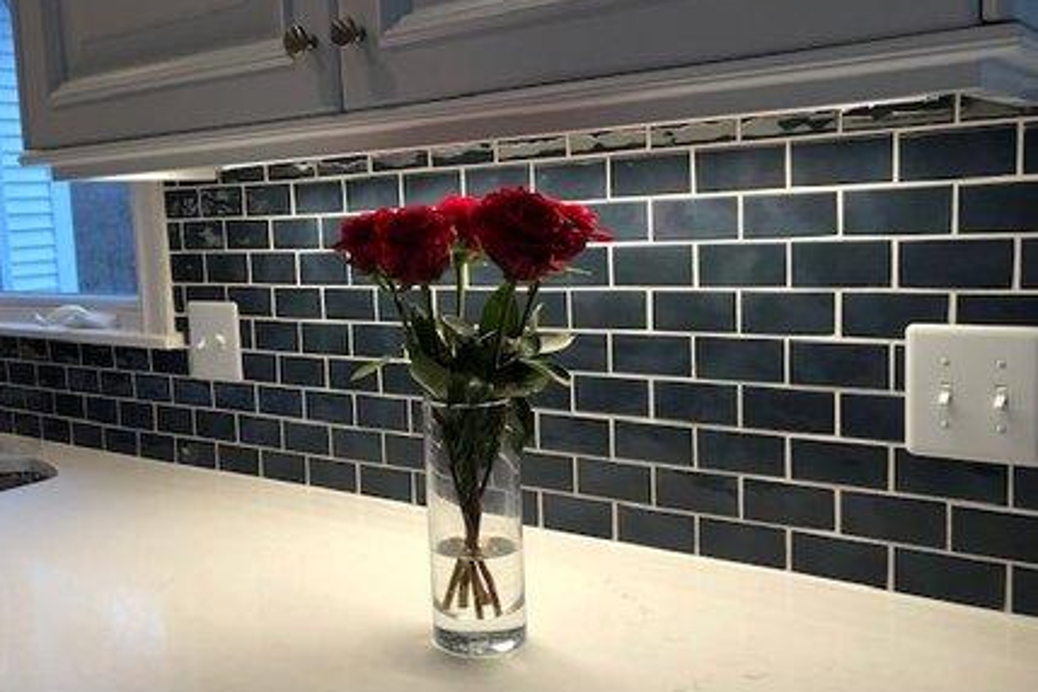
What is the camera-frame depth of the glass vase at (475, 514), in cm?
100.1
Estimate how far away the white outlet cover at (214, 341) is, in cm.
166.1
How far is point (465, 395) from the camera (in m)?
0.97
